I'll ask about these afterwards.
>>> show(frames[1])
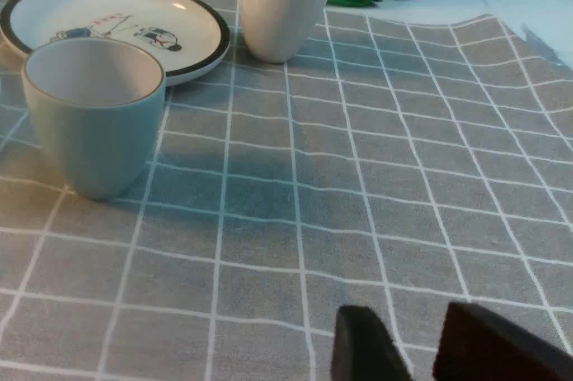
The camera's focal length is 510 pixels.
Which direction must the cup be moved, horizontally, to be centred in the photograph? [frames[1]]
right
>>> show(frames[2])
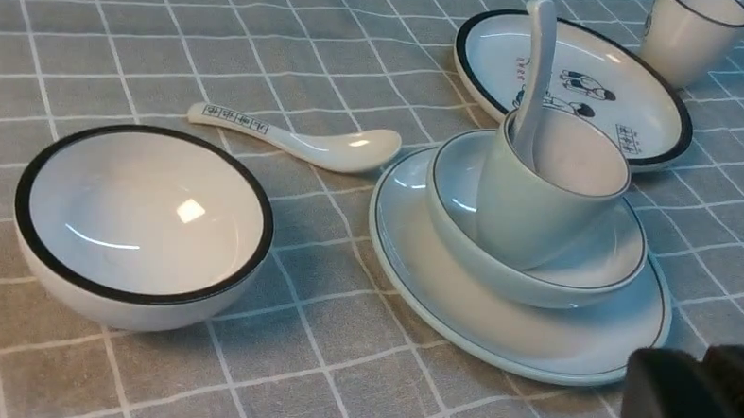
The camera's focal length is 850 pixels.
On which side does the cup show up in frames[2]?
right
